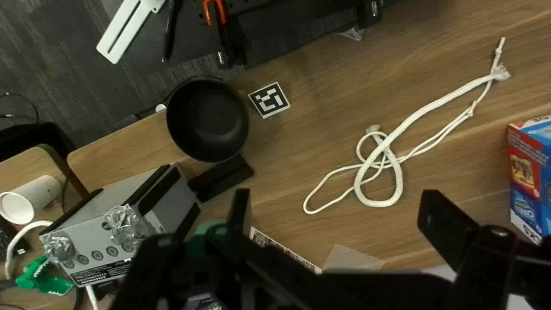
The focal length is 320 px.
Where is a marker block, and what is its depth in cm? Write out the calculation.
Pixel: (270, 100)
Edges: (255, 107), (284, 94)
Apparent size = √((284 - 255)² + (107 - 94)²) = 32 px
Physical size ≈ 6.8 cm
Depth = focal length × physical size / apparent size = 320 × 6.8 / 32 = 68.0 cm
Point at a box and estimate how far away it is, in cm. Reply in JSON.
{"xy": [527, 172], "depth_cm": 60.0}
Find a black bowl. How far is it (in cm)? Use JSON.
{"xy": [209, 120], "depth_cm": 70.0}
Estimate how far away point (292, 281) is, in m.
0.08
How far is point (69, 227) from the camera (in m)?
0.60
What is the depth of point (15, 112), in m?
1.63
